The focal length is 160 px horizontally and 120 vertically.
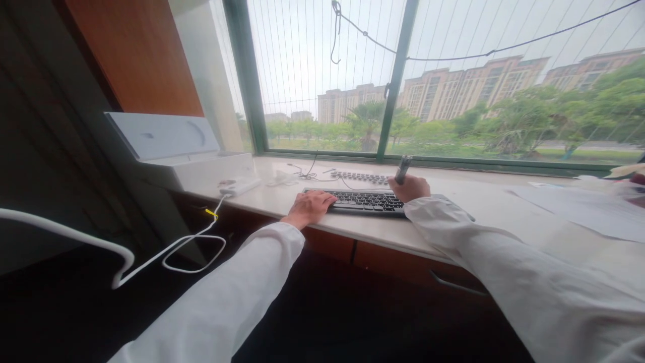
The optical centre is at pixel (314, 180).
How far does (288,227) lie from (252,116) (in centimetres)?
120.8

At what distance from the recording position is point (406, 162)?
0.36m

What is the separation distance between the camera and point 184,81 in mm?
676

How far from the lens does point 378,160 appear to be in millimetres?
916

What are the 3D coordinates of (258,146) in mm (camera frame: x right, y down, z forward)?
(-462, -376, 1286)

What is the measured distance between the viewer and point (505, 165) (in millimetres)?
721

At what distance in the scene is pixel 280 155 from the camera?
4.322 ft

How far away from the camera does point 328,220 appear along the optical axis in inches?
14.72

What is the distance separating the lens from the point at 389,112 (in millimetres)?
796

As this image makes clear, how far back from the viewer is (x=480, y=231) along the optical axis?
0.831 ft

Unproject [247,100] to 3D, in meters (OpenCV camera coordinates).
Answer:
(-0.463, -0.737, 1.089)

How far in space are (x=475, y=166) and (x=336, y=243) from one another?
0.87 metres

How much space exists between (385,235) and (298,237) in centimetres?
17.8

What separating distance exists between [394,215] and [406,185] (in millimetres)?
98

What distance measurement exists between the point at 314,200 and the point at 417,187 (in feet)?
0.79

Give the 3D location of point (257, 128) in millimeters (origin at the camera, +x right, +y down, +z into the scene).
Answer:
(-438, -538, 1209)

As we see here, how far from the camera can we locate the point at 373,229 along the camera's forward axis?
1.096 feet

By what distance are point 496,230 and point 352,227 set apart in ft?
0.76
